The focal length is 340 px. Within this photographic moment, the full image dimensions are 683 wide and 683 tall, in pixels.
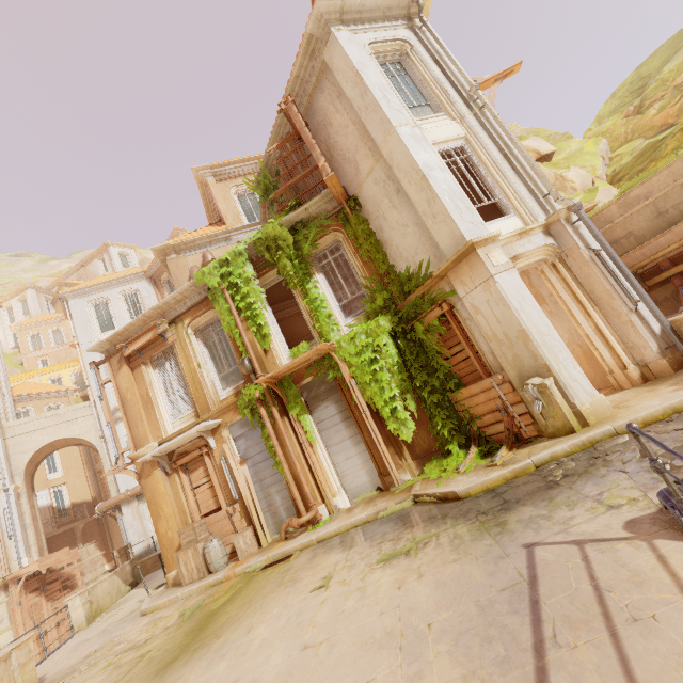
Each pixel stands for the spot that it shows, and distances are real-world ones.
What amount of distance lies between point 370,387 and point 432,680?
24.1 feet

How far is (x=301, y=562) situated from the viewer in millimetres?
7637

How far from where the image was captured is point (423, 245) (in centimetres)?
927

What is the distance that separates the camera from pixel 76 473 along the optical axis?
102ft

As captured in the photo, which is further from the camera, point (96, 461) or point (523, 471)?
point (96, 461)

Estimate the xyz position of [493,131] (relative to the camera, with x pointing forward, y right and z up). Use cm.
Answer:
(959, 427, 589)

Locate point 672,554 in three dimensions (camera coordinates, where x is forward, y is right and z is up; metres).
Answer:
(2.92, 2.83, -1.82)

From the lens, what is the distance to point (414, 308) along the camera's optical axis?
9578 mm

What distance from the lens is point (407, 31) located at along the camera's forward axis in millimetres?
10695

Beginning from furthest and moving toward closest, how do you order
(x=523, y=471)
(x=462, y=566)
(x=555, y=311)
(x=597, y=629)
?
(x=555, y=311), (x=523, y=471), (x=462, y=566), (x=597, y=629)

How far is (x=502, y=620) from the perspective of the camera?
311 centimetres

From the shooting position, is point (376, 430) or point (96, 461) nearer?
point (376, 430)

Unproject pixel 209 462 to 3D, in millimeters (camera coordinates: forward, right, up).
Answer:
(11719, -4523, -4156)

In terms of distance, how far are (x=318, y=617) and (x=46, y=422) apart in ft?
87.4

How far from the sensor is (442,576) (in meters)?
4.30

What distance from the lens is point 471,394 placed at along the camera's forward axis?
8812 millimetres

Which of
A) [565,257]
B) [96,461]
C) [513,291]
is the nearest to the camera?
[513,291]

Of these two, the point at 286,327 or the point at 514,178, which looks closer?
the point at 514,178

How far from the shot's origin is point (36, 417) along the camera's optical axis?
22875 millimetres

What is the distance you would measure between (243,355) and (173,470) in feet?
16.3

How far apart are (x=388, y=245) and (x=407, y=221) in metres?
0.96

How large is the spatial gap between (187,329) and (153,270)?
18.6 m

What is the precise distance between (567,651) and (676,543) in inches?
58.1
